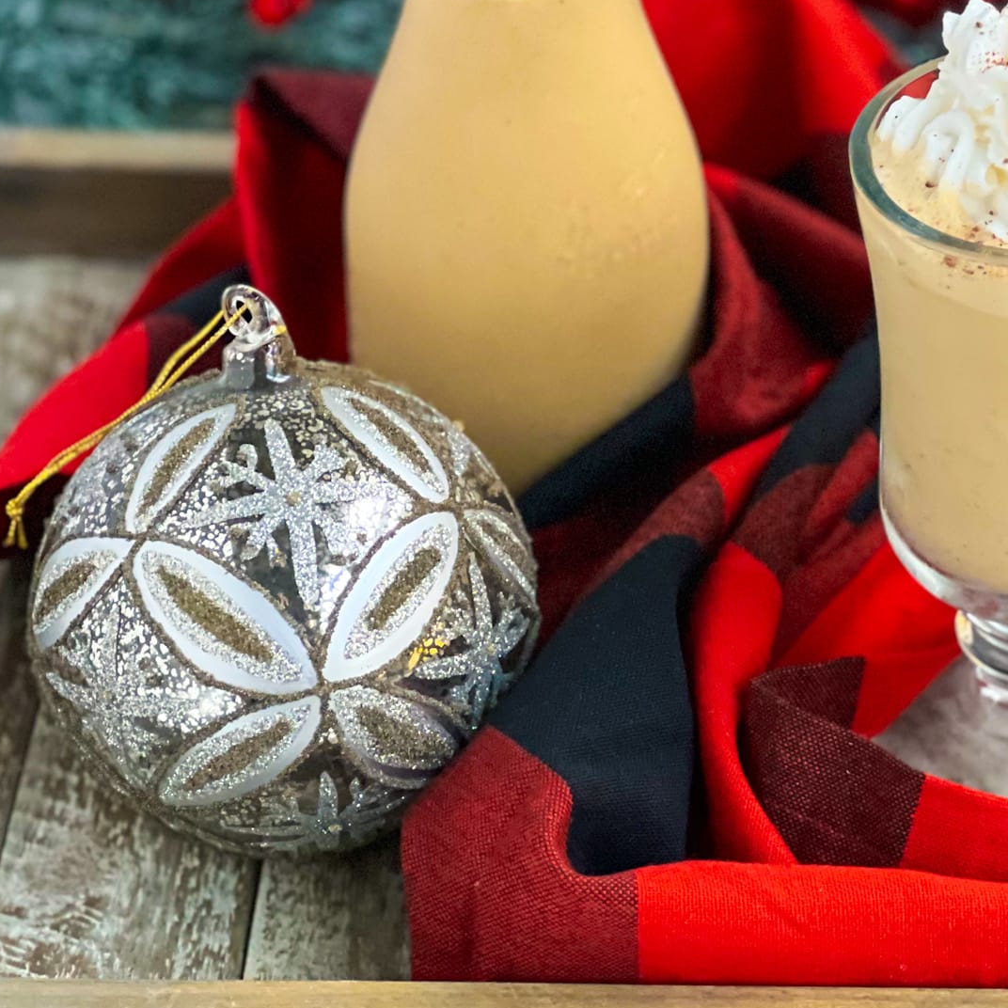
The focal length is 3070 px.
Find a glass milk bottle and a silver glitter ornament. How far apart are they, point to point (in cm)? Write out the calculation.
Glass milk bottle: at (527, 121), depth ~ 62.7 cm
Silver glitter ornament: at (277, 599), depth ~ 56.8 cm
Gap across the image ~ 10.2 cm
Depth gap = 62.7 - 56.8 = 5.9 cm
Straight-line distance = sqrt(gap across the image**2 + depth gap**2) = sqrt(10.2**2 + 5.9**2) = 11.8 cm
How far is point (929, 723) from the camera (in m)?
0.65
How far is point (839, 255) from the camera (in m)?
0.71
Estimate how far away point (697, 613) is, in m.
0.63
